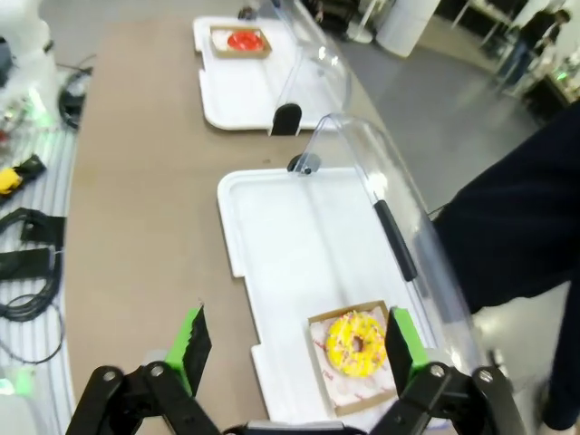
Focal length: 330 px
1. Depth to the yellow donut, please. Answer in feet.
1.4 feet.
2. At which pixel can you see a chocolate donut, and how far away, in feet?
This photo doesn't show any chocolate donut.
